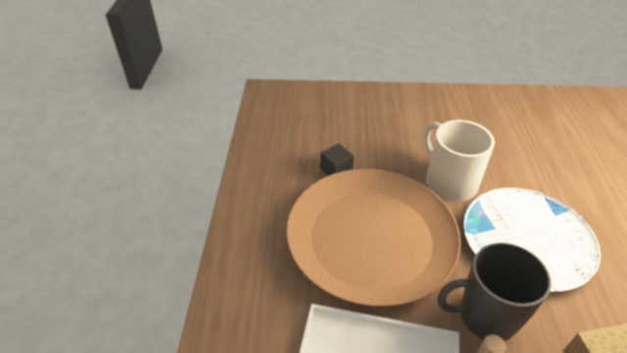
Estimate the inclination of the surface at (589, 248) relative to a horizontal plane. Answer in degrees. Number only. 23
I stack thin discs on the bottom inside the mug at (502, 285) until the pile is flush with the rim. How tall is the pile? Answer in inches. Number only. 3.7
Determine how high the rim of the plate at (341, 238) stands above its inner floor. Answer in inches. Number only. 0.8
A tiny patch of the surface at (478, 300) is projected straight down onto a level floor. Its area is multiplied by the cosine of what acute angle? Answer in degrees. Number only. 88
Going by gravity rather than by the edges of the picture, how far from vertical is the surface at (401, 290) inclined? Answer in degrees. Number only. 64
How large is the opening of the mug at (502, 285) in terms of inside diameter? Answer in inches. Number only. 3.1
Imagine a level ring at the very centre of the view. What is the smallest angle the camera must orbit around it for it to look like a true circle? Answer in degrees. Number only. 45
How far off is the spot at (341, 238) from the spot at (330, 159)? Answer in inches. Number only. 5.4
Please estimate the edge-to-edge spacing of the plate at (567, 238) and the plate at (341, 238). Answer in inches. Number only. 0.7
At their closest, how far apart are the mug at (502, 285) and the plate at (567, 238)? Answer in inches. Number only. 0.7
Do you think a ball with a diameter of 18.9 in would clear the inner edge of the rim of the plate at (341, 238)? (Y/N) N
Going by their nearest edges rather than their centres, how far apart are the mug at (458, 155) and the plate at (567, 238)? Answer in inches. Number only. 0.4
